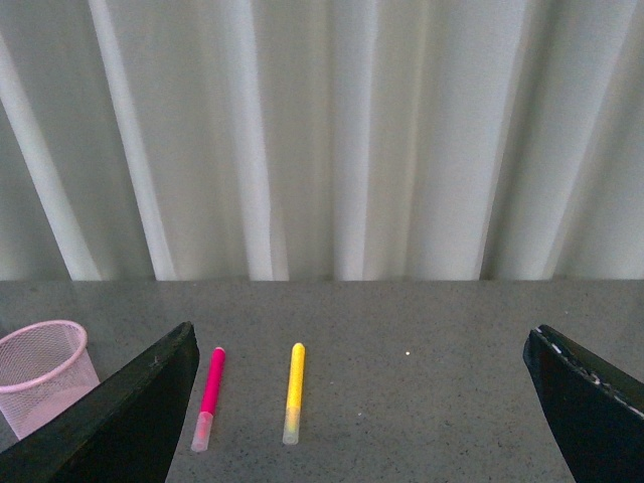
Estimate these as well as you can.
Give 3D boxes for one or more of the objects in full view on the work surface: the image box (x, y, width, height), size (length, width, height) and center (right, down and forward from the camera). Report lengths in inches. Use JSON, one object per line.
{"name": "yellow marker", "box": [283, 343, 22, 102], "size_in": [4.7, 0.6, 0.7], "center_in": [-1.2, 6.5, 17.3]}

